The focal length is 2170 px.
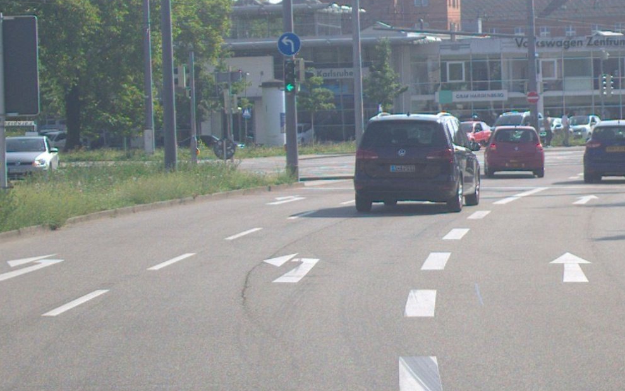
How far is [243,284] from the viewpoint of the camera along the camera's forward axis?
21.3 metres

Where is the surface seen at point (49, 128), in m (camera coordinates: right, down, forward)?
(-4.31, -1.10, 35.83)

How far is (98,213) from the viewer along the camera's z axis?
34239 mm

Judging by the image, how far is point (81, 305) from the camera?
18.8 meters

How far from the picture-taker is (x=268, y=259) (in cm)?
2517

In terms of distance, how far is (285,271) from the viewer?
76.5 ft

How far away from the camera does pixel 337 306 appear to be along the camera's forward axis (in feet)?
61.6

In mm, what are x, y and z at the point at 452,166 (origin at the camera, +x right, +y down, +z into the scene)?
(2401, -490, 37090)

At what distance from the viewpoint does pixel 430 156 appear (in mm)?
37099

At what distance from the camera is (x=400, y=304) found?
18971 mm

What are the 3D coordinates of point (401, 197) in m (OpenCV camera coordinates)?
(1.56, 0.03, 37.82)

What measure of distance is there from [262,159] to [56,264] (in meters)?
28.0

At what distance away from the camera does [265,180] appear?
47.8 meters
